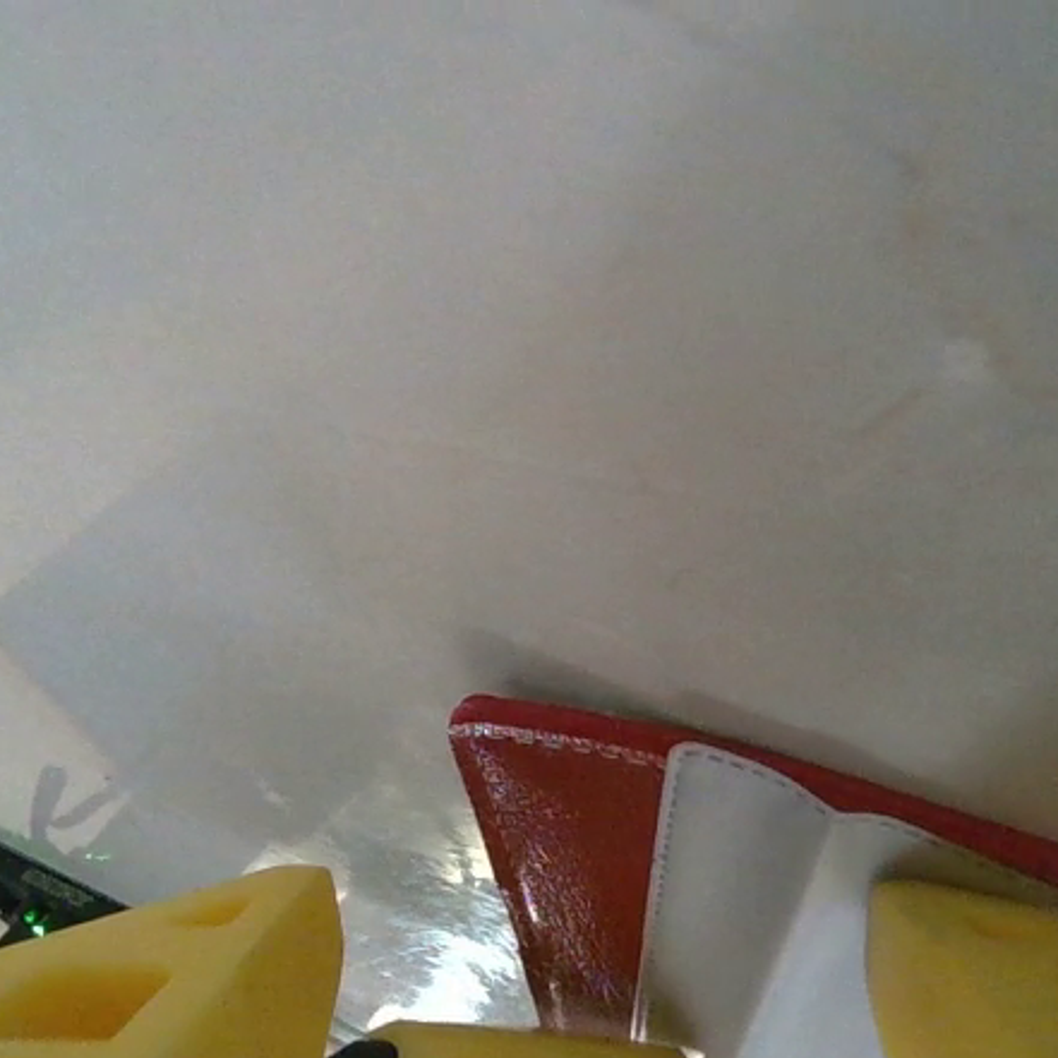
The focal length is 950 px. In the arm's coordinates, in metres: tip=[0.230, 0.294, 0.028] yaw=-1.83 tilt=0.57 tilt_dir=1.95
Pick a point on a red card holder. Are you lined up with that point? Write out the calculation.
Red card holder: at (564, 780)
Where the gripper would land: (661, 814)
Offset right in the image ≈ -0.011 m
Offset up in the image ≈ -0.001 m
Image right, in the arm's axes = (cos(yaw), sin(yaw)) = (cos(-1.83), sin(-1.83)) = (-0.256, -0.967)
Image up, in the arm's axes = (-sin(yaw), cos(yaw)) = (0.967, -0.256)
Move = offset right · image right + offset up · image up = -0.011 · (-0.256, -0.967) + (-0.001) · (0.967, -0.256) = (0.002, 0.011) m
New position = tip + move = (0.230, 0.294) + (0.002, 0.011) = (0.232, 0.305) m
Length of the move = √(0.002² + 0.011²) = 0.011 m
Lined up (within 0.02 m)? 0.011 < 0.02, so yes
